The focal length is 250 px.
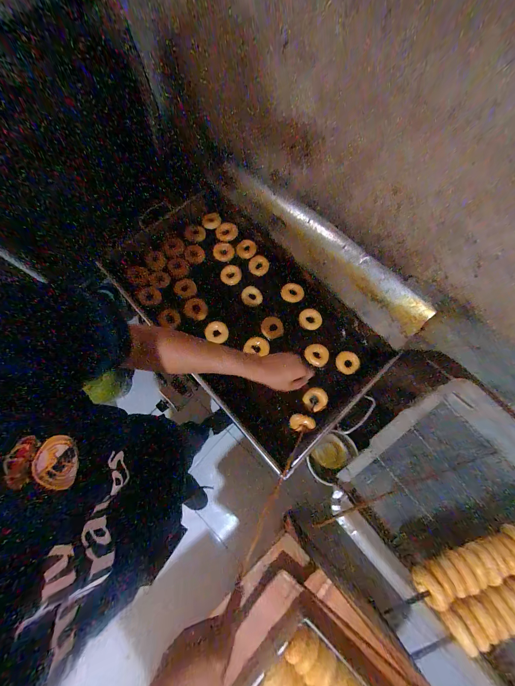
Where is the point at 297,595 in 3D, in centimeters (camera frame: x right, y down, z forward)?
(9.8, 61.0, 59.7)

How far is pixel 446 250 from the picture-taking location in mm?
587

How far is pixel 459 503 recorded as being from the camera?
2.103 ft

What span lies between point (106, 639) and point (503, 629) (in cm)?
87.4

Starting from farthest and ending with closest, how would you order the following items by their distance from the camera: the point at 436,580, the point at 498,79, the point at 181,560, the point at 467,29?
the point at 181,560
the point at 436,580
the point at 498,79
the point at 467,29

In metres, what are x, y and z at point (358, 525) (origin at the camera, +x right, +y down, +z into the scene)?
(0.261, 0.471, 0.637)

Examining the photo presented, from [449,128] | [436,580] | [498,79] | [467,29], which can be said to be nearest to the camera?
[467,29]

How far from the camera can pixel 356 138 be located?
517mm

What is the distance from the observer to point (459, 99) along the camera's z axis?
42.1 centimetres

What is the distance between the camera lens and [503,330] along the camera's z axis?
0.632 metres

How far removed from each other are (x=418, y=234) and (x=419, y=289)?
5.47 inches

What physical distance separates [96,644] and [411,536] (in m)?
0.798

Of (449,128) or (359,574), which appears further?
(359,574)

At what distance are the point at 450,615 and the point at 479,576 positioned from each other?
0.343 feet

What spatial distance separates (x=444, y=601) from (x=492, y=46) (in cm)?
101.7

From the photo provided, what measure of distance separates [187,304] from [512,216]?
0.806 m

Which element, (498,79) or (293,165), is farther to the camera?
(293,165)

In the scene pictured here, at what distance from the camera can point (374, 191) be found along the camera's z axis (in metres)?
0.608

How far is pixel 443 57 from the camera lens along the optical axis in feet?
1.240

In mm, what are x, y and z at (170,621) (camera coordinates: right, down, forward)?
(-214, 683, 606)

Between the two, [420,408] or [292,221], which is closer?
[420,408]

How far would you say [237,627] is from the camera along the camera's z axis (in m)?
0.582

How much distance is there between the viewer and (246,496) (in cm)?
74.2
